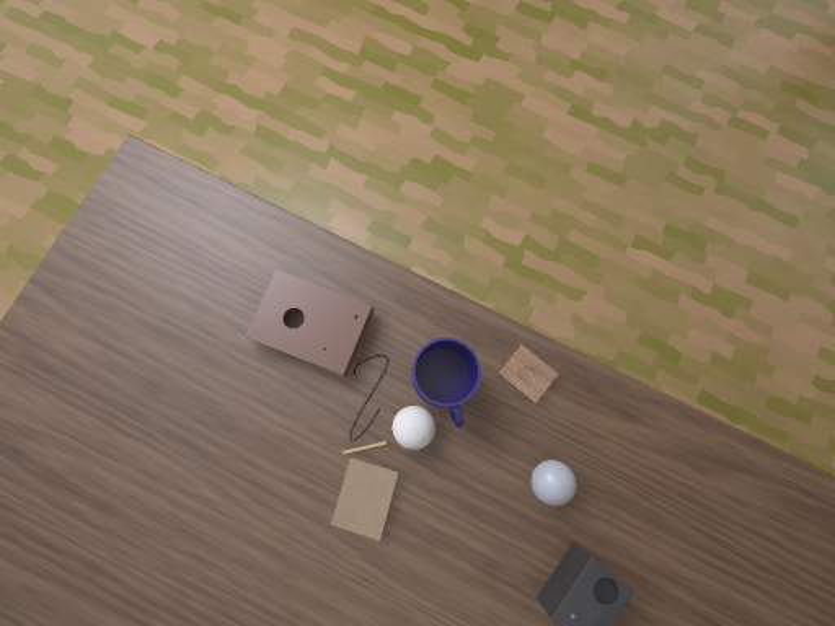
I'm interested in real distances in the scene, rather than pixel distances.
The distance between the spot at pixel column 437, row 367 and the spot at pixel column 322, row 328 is 17.0 cm.
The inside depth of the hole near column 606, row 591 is 1.9 cm.
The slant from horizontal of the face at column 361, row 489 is 10°.
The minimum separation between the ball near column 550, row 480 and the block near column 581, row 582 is 5.6 cm.
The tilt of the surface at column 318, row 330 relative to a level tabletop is 0°.
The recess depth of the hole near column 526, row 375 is 0.5 cm.
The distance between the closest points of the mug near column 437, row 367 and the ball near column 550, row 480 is 11.3 cm.
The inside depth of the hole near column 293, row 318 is 3.2 cm.
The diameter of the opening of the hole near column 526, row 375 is 2.6 cm.
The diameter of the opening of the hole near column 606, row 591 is 3.0 cm.
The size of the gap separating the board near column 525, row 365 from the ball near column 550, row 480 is 7.6 cm.
